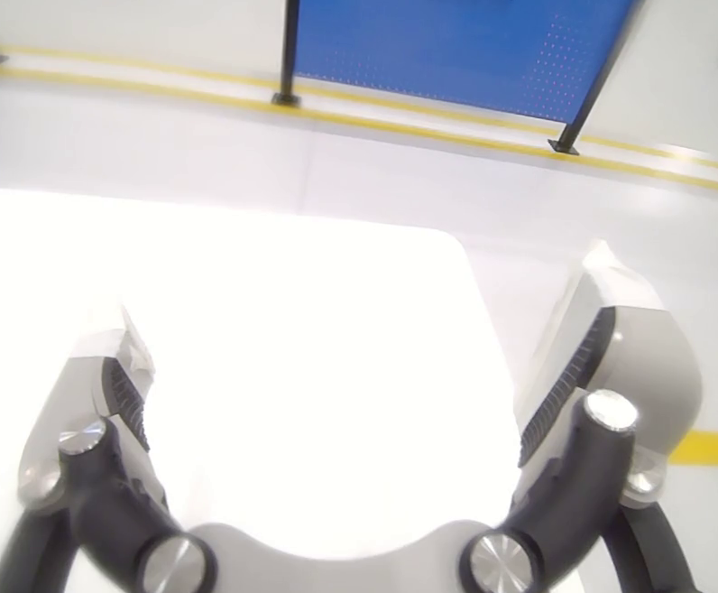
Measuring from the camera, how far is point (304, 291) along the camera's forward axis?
38.4cm

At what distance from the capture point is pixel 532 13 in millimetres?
1762

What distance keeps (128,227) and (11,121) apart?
69.62 inches

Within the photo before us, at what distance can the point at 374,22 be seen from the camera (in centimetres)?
180.1

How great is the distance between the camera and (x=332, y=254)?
0.424 m

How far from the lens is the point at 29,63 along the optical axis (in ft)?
6.126

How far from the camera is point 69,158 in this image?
59.78 inches

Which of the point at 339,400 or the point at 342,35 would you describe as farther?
the point at 342,35

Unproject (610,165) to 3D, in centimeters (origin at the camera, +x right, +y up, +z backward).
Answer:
(132.8, 69.3, -222.8)

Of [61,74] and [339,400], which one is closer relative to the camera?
[339,400]

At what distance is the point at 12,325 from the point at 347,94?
200.1cm

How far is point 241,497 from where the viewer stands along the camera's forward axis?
0.261m

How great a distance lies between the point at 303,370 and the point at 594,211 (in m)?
1.957

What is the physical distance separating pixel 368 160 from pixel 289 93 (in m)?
0.557

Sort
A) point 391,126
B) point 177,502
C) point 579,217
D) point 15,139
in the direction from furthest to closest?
1. point 391,126
2. point 579,217
3. point 15,139
4. point 177,502

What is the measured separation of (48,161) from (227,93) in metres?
0.821

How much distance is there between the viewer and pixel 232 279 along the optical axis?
1.251 ft

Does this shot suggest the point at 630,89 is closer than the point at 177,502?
No

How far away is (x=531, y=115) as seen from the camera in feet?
6.879

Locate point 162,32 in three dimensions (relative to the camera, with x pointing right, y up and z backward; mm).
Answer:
(-871, 1175, -1826)

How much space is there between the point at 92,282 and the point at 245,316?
5.18 inches

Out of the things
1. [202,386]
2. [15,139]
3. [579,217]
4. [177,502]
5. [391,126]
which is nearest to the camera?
[177,502]

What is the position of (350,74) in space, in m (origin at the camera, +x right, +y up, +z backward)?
(-0.039, 1.044, -1.973)
